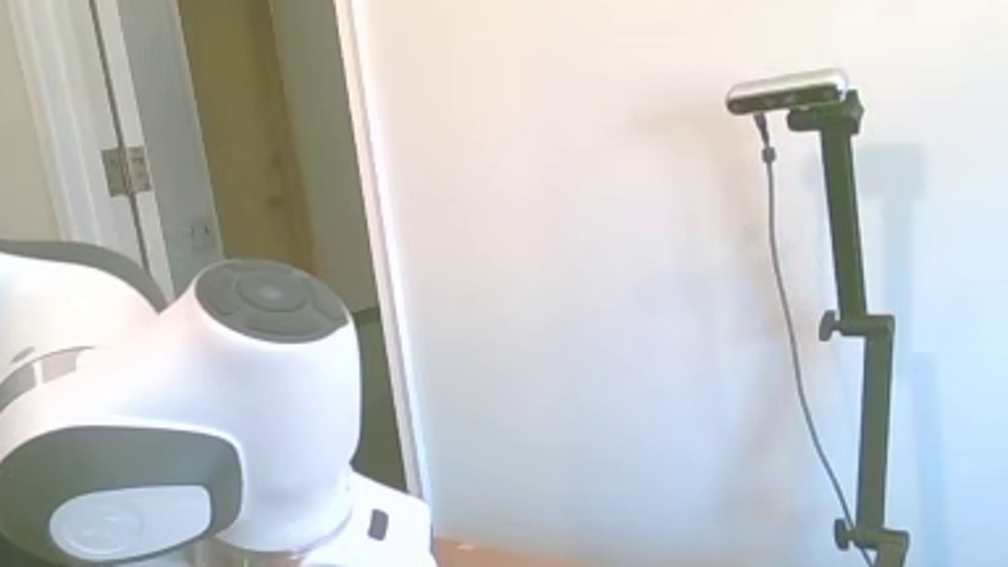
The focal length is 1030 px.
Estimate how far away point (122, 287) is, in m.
0.530
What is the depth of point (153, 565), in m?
0.579
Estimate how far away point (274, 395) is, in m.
0.466
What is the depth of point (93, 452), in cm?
44.1
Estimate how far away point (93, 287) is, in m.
0.516
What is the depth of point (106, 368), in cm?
45.7
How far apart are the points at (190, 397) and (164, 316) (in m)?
0.041
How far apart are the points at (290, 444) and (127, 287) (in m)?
0.131
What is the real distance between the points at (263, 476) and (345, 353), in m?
0.072
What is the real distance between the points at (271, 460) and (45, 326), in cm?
12.4
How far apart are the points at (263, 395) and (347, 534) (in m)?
0.121
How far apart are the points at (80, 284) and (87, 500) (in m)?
0.125
